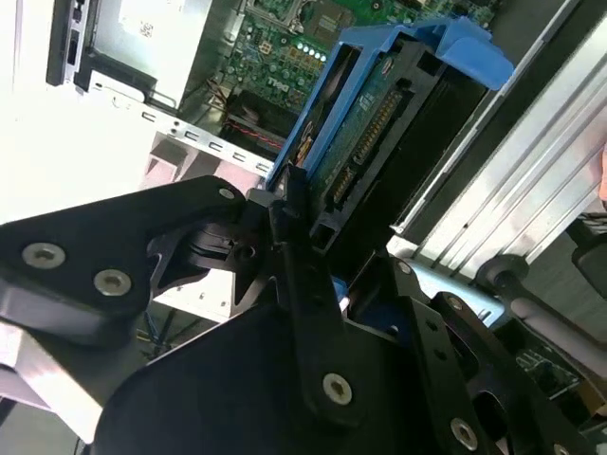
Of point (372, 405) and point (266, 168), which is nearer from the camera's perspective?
point (372, 405)

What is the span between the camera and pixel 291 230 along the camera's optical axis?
0.347 ft

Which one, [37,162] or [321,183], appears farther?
[37,162]

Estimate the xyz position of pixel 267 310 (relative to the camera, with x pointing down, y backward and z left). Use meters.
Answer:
(0.018, -0.081, 0.007)

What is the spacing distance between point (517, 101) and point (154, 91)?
0.298 meters

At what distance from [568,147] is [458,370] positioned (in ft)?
1.783

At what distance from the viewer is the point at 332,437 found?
0.203 ft

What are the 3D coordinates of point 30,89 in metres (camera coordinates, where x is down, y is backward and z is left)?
(-0.174, -0.475, 0.346)

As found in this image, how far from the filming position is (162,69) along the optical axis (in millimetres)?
307

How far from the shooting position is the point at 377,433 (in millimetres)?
66

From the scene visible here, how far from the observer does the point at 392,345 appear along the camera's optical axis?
0.089 metres

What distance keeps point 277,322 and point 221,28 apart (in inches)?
14.16

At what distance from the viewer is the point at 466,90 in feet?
0.337

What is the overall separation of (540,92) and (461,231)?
31.0 cm

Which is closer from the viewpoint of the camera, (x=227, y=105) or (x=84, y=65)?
(x=84, y=65)

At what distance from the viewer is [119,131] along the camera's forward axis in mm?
501

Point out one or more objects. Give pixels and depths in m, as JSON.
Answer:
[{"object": "disk", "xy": [379, 124], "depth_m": 0.112}]

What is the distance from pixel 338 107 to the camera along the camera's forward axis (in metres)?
0.145
